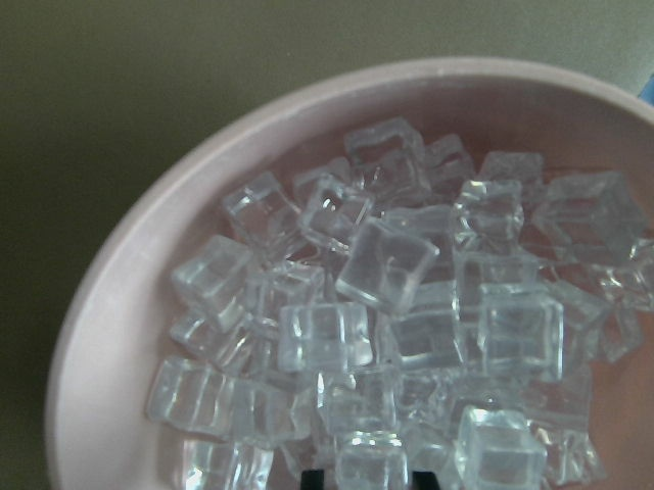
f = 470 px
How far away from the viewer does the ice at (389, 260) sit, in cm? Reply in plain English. The ice at (389, 260) lies at roughly 14.2 cm from the camera.
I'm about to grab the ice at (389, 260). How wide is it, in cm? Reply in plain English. A gripper closing on the ice at (389, 260) needs an opening of about 2.3 cm.
